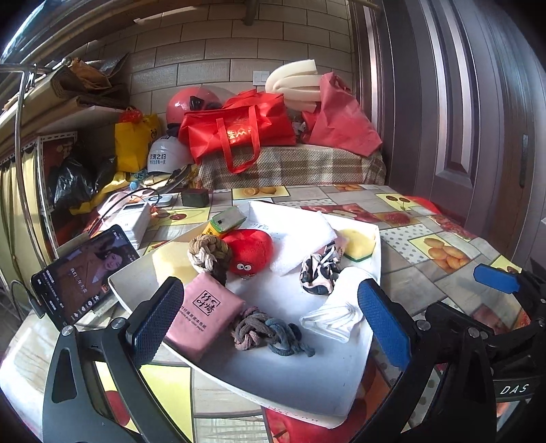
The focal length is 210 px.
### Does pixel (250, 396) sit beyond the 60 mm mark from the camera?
Yes.

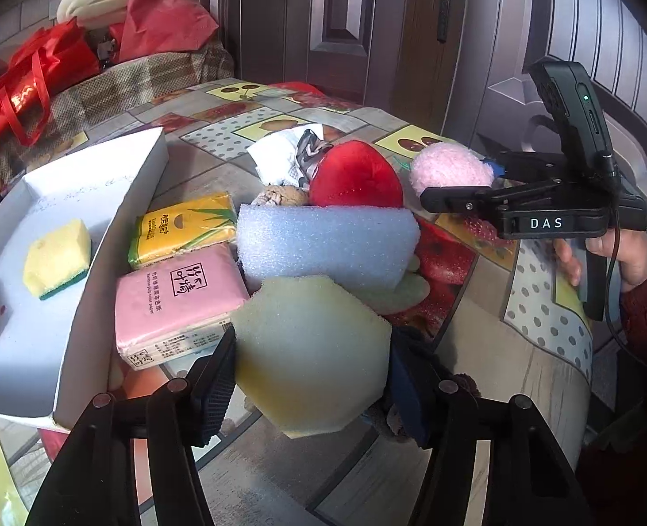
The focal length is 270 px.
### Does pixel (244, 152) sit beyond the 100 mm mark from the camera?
Yes.

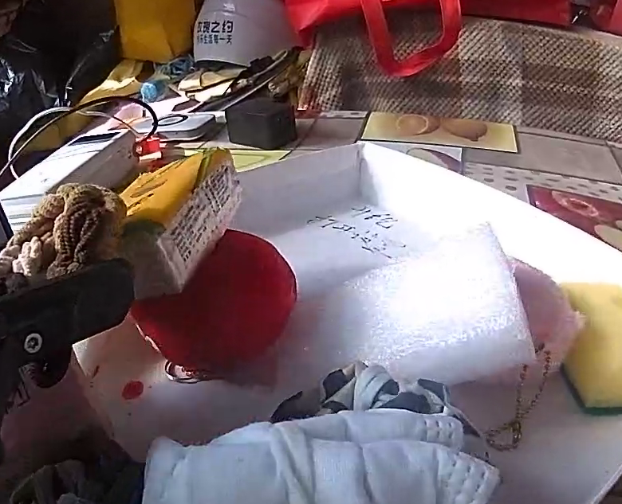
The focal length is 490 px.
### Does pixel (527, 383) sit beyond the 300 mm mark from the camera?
No.

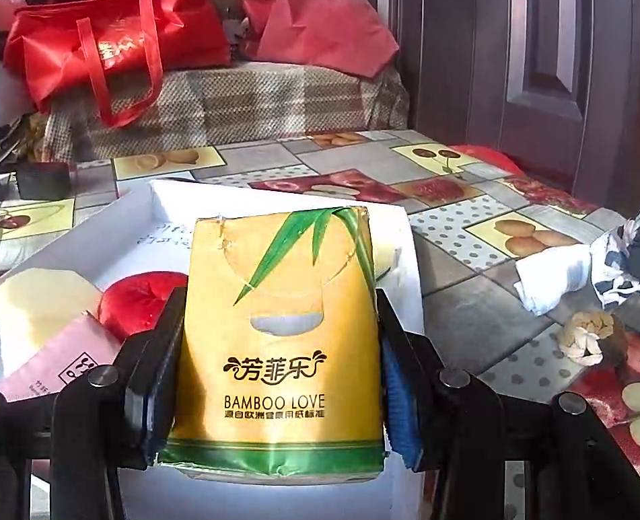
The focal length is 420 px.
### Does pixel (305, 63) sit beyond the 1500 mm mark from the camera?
No.

